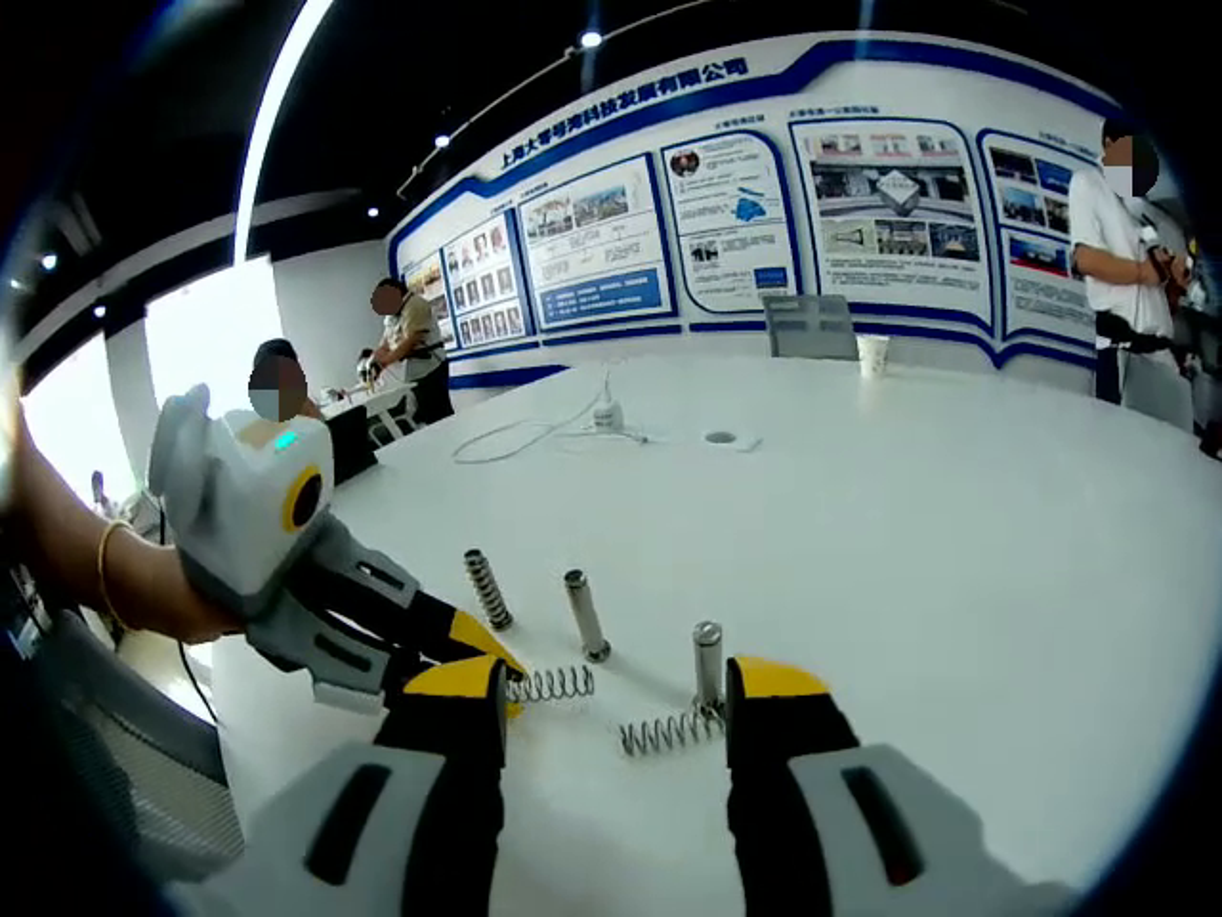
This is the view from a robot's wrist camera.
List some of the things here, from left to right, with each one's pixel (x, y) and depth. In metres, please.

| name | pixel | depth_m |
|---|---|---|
| metal pin | [478, 568] | 0.228 |
| metal pin | [596, 648] | 0.210 |
| white power adapter | [608, 415] | 0.557 |
| metal pin | [707, 637] | 0.146 |
| gray mesh chair | [814, 327] | 1.603 |
| paper cup | [871, 348] | 0.647 |

